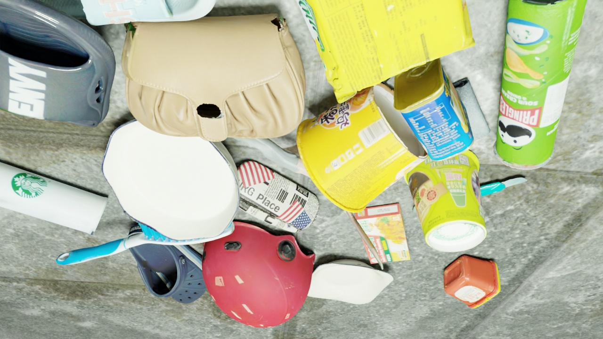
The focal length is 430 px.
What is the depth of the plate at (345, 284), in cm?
91.1
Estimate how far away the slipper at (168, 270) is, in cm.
85.1
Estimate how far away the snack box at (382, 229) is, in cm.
78.4
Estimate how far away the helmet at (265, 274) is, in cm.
82.2
